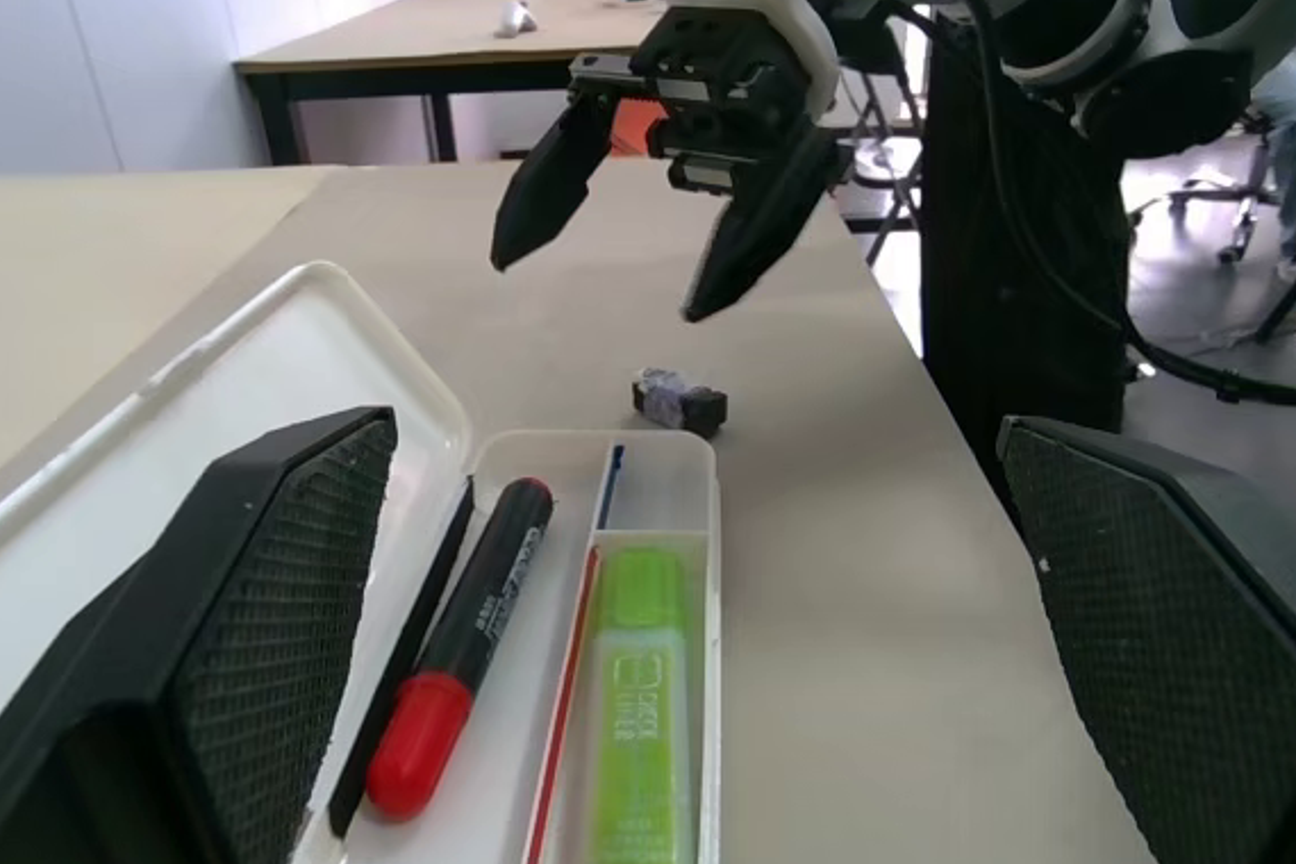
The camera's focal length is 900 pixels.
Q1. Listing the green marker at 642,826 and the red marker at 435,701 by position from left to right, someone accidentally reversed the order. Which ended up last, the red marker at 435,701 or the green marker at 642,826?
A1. the red marker

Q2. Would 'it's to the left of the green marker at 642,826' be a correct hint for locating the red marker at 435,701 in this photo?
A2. yes

